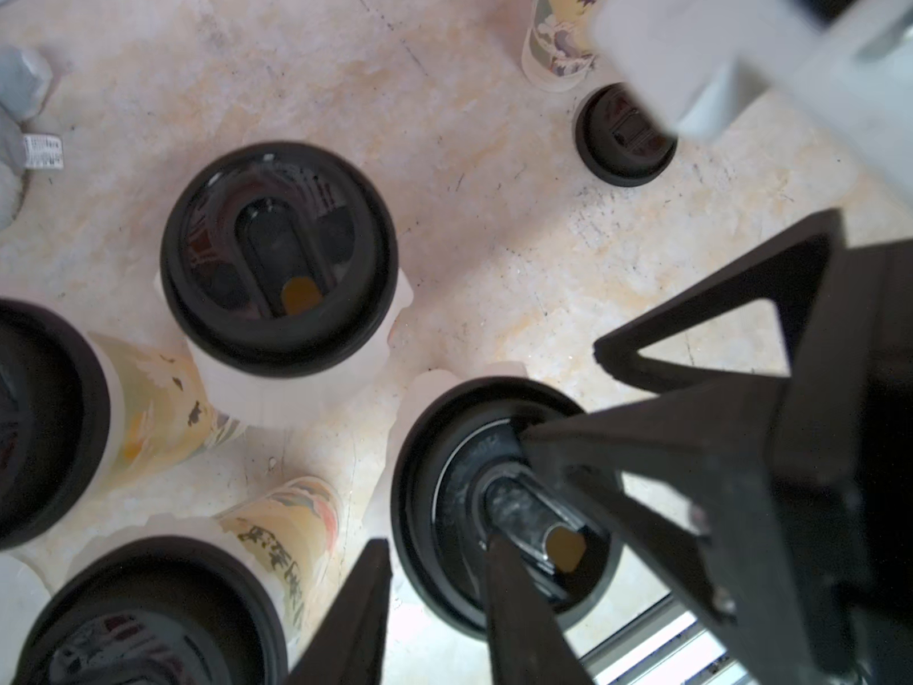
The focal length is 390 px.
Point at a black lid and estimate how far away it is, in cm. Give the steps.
Position in the image: (278, 241)
Opposite edges: (161, 259), (397, 259)
Apparent size = 397 − 161 = 236 px
Actual size ≈ 8.3 cm
Distance from the camera = focal length × actual size / apparent size = 390 × 8.3 / 236 = 13.7 cm
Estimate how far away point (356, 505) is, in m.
0.310
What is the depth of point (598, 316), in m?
0.335
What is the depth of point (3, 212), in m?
0.315
